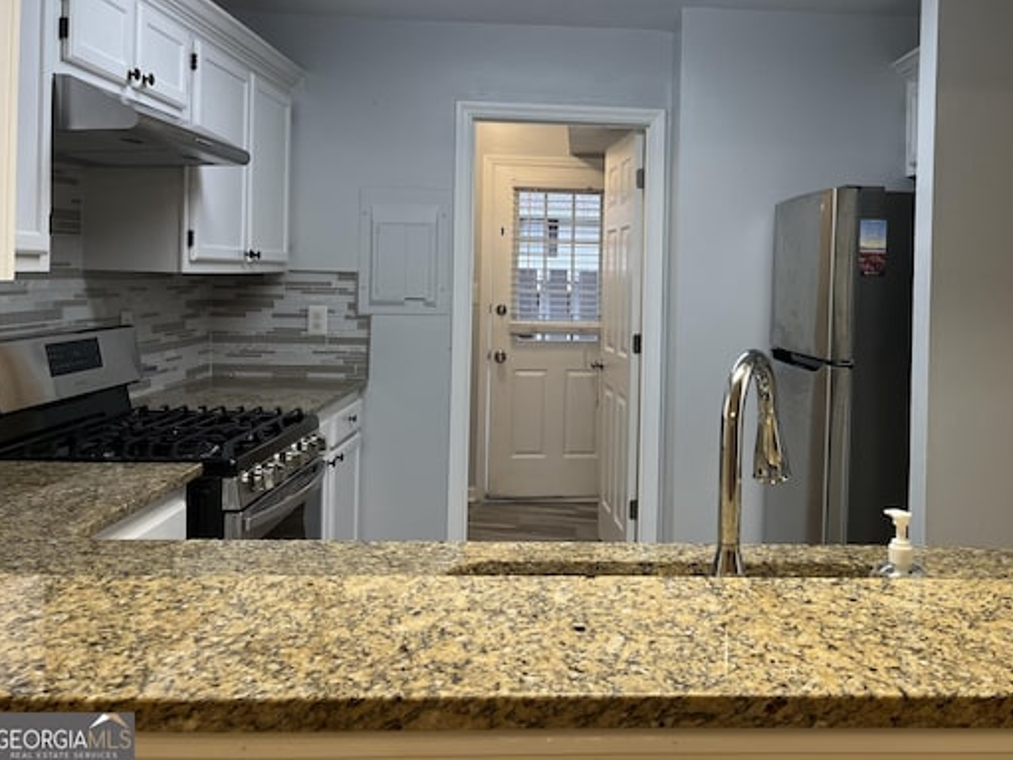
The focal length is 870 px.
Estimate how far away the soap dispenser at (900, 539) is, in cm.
112.2
